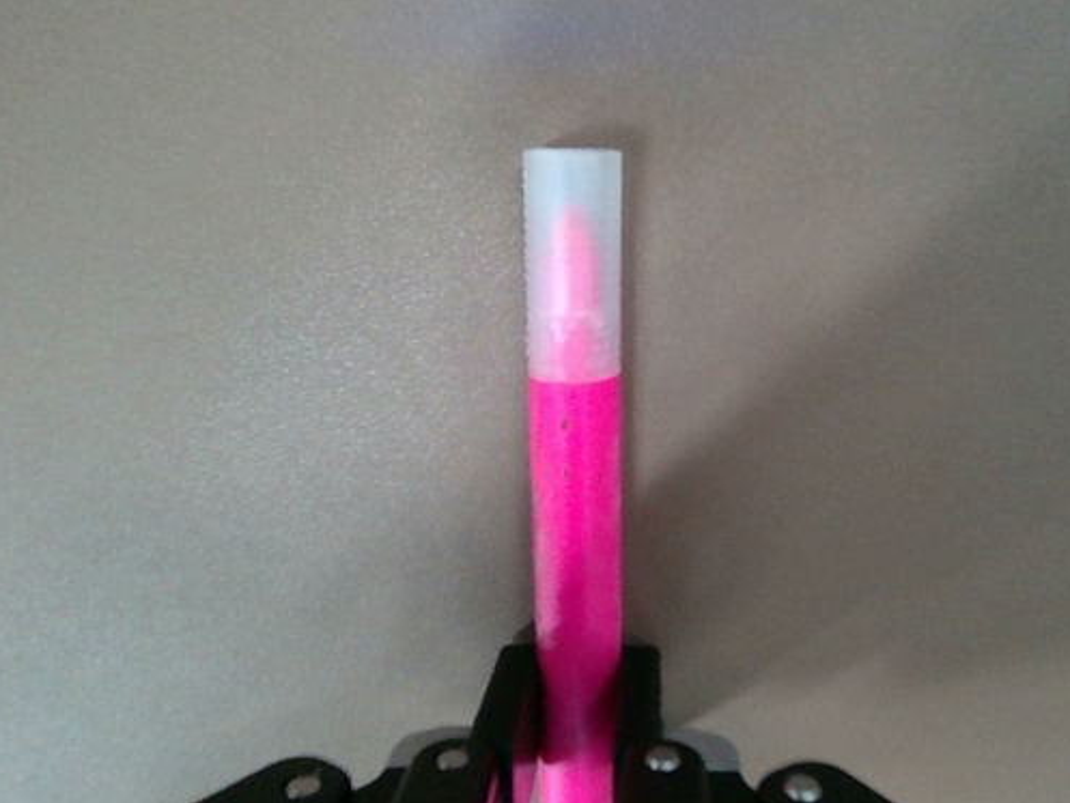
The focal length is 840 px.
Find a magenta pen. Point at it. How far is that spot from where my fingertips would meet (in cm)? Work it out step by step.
Where the fingertips would meet: pixel (583, 700), depth ≈ 16.4 cm
Magenta pen: pixel (573, 188), depth ≈ 12.1 cm
Ahead = object depth - fingertip depth = 12.1 - 16.4 = -4.3 cm
Right of the fingertips ≈ 0.1 cm
Down from the fingertips ≈ -9.0 cm
Total distance = √(ahead² + right² + down²) = √((-4.3)² + 0.1² + (-9.0)²) = 10.0 cm
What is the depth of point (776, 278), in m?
0.127
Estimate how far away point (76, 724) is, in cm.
15.9
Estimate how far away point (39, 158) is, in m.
0.131
